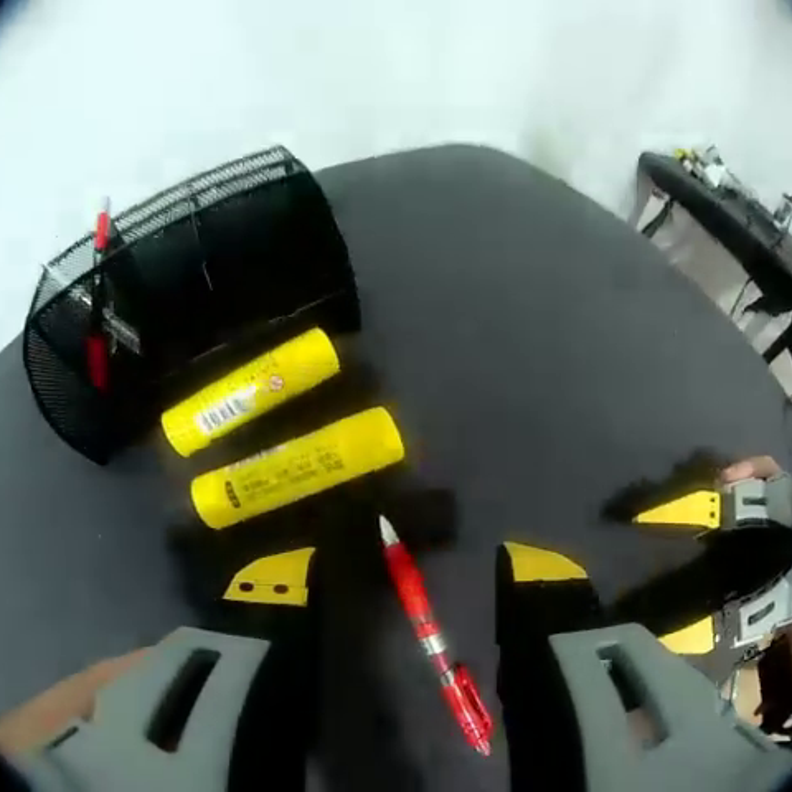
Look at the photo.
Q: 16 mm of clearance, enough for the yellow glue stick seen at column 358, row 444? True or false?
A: false
